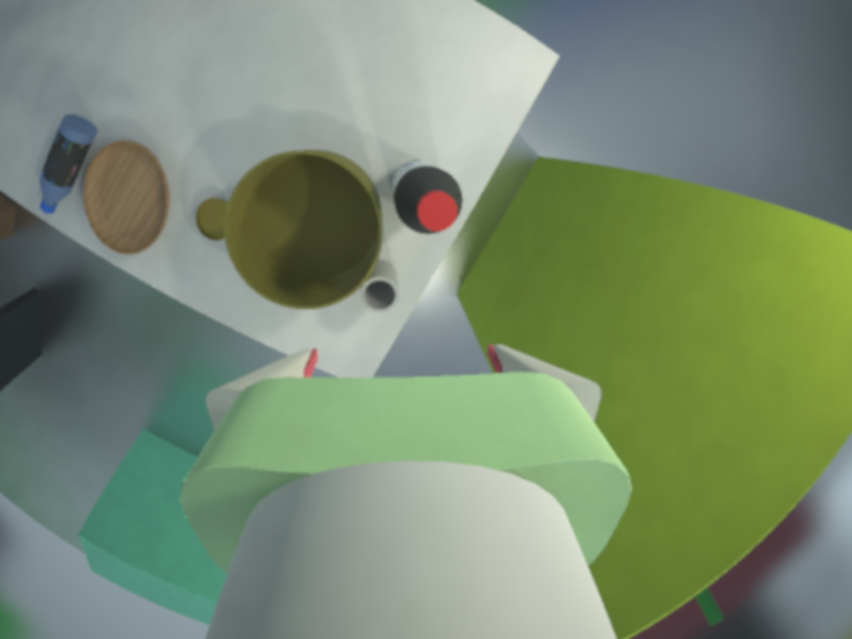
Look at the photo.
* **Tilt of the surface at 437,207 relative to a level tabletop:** 0 deg
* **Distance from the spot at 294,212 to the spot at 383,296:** 155 millimeters
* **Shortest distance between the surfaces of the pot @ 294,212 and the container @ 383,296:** 7 millimeters
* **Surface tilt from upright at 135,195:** 90 deg
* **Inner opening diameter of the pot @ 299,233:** 163 millimeters
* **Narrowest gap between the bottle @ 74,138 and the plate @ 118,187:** 15 millimeters
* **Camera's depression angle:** 63 deg
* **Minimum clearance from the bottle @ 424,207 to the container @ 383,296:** 74 millimeters
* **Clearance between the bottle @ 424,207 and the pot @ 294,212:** 16 millimeters
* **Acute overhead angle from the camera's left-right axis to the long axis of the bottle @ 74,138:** 47 deg
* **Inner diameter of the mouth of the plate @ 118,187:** 159 millimeters
